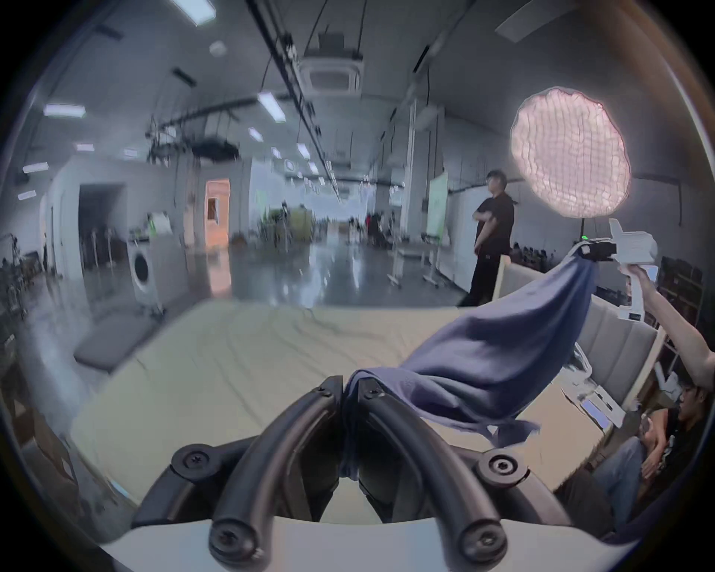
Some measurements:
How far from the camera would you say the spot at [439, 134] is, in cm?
512.8 centimetres.
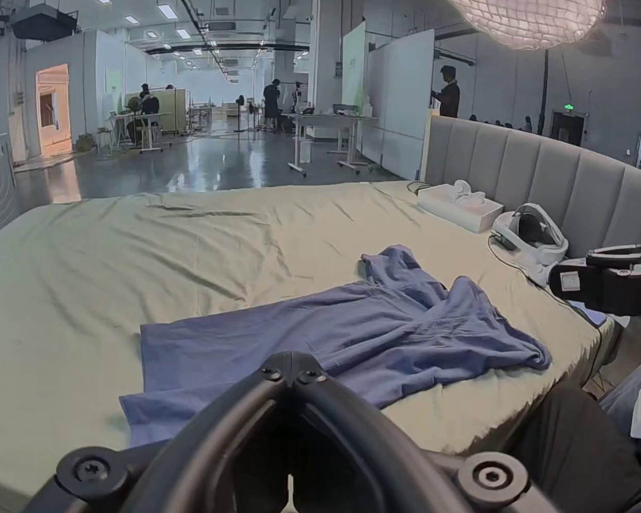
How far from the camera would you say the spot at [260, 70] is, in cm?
618.8 centimetres.
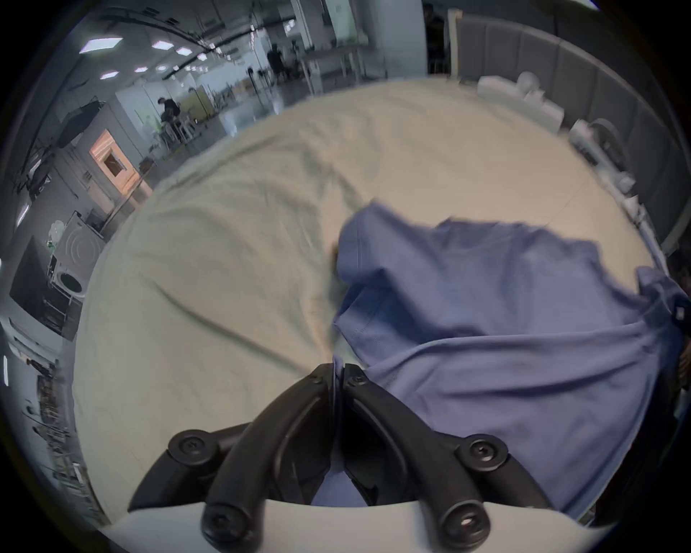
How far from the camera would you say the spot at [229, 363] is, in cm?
15.8 centimetres.
